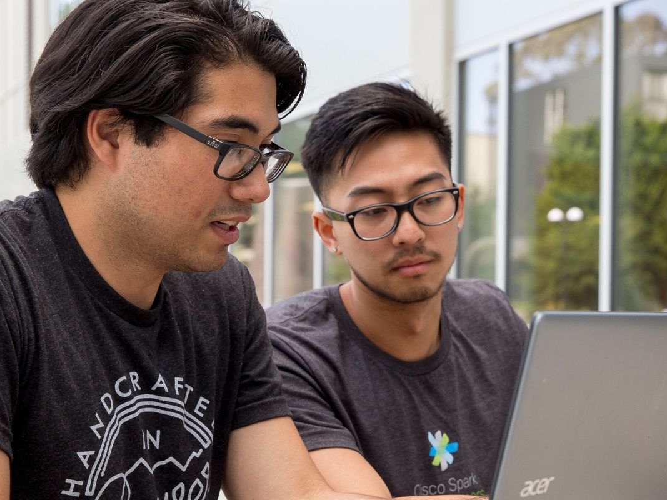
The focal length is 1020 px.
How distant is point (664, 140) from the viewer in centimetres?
429

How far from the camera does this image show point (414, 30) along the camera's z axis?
5.86 metres

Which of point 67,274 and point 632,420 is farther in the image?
point 67,274

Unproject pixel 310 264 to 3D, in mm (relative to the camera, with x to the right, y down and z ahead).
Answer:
(-161, 107, 7416)

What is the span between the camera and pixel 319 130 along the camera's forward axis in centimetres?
217

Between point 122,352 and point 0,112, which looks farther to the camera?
point 0,112

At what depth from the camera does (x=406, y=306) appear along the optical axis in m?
2.05

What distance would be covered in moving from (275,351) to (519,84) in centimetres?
365

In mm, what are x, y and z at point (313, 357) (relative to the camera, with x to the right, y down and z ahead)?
(-38, 208, 1972)

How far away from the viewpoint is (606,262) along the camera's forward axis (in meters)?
4.53

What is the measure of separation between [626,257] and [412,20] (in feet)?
6.98

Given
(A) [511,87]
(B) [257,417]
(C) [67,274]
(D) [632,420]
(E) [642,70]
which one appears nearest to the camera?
(D) [632,420]

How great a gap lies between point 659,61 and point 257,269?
182 inches

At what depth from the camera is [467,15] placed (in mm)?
5558

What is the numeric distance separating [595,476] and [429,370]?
0.94 meters

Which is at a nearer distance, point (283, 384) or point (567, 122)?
point (283, 384)

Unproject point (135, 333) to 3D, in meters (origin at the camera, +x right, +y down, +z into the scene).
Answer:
(-0.28, 0.12, 1.46)

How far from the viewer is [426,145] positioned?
2127 millimetres

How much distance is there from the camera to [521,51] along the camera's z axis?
206 inches

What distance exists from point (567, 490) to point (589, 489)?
4cm

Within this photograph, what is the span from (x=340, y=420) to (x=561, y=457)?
34.8 inches

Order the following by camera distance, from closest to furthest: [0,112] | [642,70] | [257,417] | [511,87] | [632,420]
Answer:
[632,420] → [257,417] → [642,70] → [511,87] → [0,112]

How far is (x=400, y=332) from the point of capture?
207 cm
